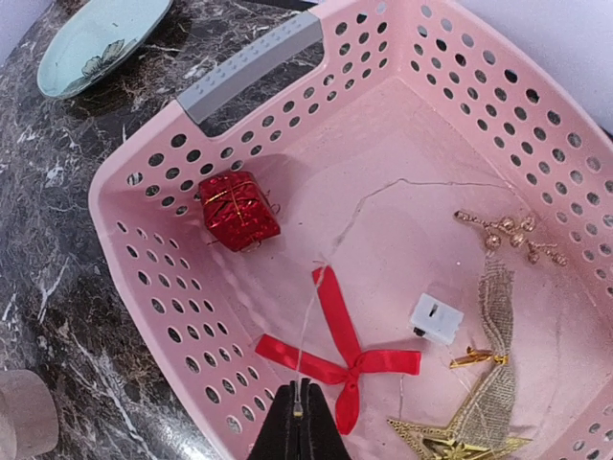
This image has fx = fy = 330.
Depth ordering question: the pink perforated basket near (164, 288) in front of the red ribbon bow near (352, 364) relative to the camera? Yep
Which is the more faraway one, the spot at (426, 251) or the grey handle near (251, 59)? spot at (426, 251)
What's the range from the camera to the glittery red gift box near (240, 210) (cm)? 16.8
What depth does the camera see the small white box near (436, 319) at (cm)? 15.7
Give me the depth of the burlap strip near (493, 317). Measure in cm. 15.5
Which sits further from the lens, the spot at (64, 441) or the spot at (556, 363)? spot at (64, 441)
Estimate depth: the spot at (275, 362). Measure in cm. 18.3
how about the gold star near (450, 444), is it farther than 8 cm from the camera Yep
